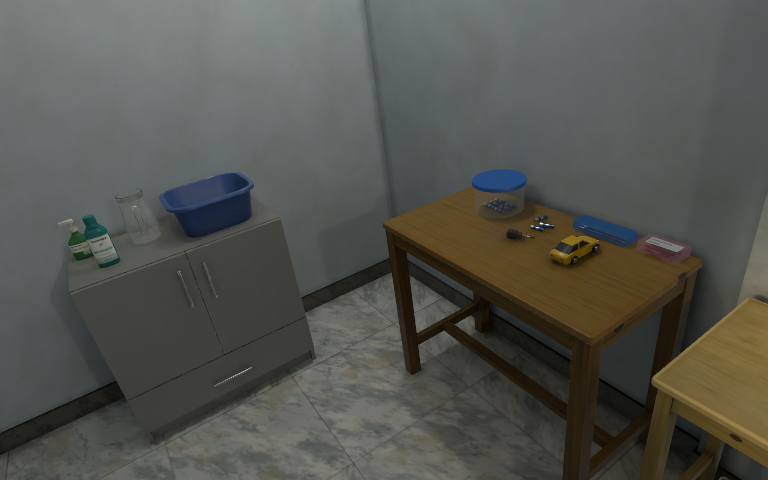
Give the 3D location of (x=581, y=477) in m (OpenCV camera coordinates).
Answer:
(0.593, 0.713, 1.397)

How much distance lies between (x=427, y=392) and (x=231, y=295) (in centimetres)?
95.2

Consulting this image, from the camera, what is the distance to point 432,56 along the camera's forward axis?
2029 mm

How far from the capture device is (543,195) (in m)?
1.781

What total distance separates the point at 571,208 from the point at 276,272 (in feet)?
4.050

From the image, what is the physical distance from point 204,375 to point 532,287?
145.7 cm

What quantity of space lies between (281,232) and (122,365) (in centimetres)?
79.9

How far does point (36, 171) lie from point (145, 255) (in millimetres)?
532

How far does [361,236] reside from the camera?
9.111 ft

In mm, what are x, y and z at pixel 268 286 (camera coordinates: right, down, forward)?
(-508, 205, 2047)

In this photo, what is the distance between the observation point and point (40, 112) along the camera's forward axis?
176.0 cm

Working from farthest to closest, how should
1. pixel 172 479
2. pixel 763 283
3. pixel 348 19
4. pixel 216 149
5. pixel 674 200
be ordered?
pixel 348 19 > pixel 216 149 > pixel 172 479 > pixel 674 200 > pixel 763 283

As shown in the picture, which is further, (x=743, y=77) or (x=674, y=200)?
(x=674, y=200)

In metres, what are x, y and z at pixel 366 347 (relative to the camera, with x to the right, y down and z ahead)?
(-0.090, 0.551, 2.383)

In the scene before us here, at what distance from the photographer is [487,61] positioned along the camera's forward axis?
1.776 metres

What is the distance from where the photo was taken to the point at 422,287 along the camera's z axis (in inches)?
110.01

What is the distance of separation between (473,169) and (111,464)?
198.7 cm

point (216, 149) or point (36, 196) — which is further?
point (216, 149)

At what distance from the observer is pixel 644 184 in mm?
1425

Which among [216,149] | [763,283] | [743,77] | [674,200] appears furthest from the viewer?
[216,149]

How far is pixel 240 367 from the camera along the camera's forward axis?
210.5cm

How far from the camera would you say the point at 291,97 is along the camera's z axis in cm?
226.8

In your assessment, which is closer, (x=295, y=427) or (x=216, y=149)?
(x=295, y=427)
